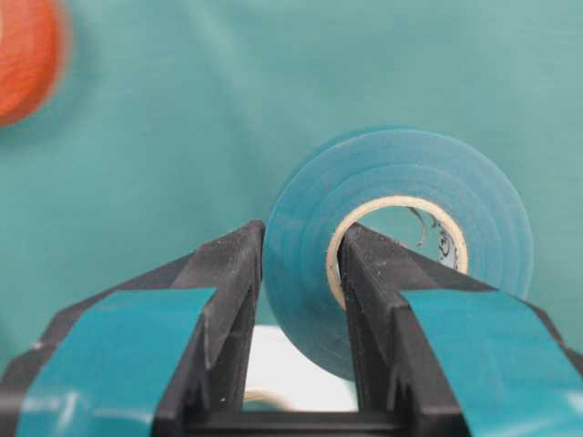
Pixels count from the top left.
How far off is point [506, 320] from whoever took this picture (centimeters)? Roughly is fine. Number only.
8

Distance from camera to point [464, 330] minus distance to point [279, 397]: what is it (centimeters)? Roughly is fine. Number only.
-14

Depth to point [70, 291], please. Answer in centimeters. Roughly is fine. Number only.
24

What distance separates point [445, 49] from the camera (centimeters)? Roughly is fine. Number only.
22

